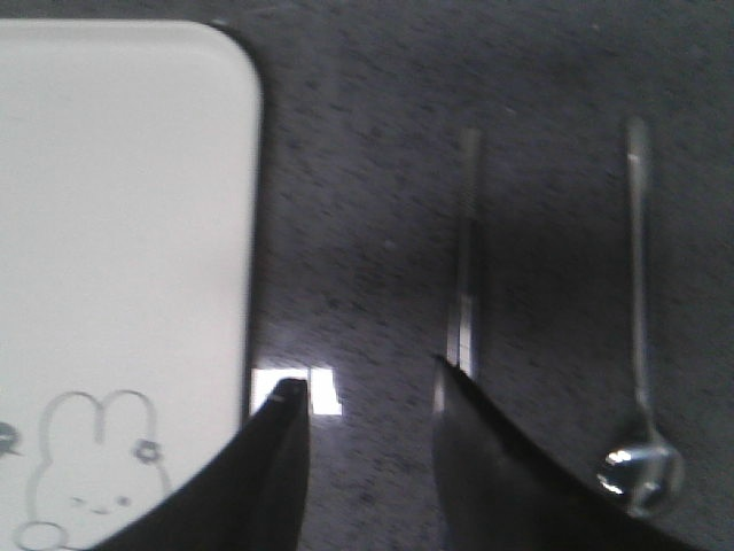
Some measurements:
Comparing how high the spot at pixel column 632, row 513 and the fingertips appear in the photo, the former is lower.
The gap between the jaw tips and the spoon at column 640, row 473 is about 0.186 m.
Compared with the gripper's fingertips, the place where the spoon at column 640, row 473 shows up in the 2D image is lower.
